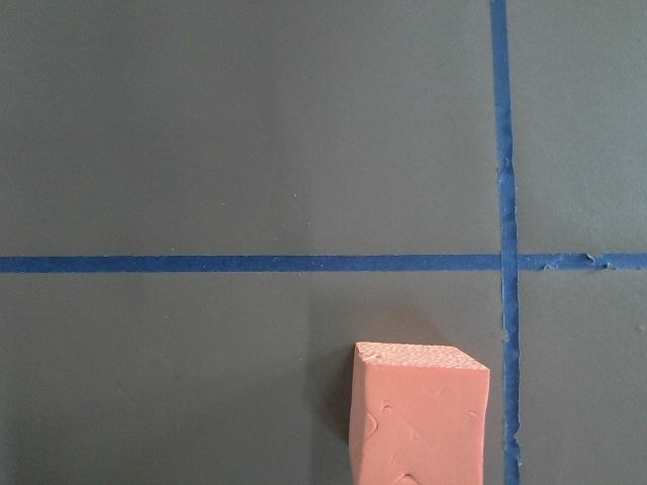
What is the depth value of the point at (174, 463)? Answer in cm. 27.5 cm
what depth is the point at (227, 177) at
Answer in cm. 28.5 cm
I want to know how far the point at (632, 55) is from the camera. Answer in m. 0.295 m
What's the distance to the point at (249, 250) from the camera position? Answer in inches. 11.1 in
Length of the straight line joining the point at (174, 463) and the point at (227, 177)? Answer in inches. 6.8 in
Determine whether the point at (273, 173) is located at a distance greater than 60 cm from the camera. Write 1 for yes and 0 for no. 0
